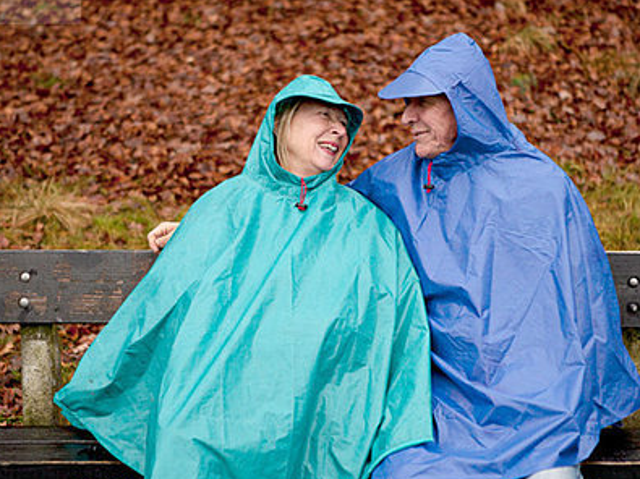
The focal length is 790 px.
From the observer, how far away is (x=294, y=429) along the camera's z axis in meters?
2.49

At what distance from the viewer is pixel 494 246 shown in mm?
2755

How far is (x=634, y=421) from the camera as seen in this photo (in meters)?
3.08

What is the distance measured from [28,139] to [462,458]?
256 inches

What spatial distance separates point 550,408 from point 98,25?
8.50 metres

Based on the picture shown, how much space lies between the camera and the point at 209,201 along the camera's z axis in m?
2.98

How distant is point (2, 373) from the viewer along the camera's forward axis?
4748mm

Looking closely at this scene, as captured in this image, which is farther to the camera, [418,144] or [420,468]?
[418,144]

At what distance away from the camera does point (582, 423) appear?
99.0 inches

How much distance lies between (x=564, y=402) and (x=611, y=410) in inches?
11.7

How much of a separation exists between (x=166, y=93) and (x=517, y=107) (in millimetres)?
3669

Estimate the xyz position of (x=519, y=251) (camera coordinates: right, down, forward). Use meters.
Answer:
(0.69, 0.04, 2.72)

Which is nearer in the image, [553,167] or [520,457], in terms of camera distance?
[520,457]

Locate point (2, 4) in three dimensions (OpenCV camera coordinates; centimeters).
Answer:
(-409, -304, 1009)

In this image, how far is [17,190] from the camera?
22.4 feet

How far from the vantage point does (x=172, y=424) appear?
2.47m

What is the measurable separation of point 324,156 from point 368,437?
1.09 m

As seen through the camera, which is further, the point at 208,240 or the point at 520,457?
the point at 208,240

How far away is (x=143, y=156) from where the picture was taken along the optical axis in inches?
294

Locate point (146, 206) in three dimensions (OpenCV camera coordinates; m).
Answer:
(-1.45, -0.28, 6.60)

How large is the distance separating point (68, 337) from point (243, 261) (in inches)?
106
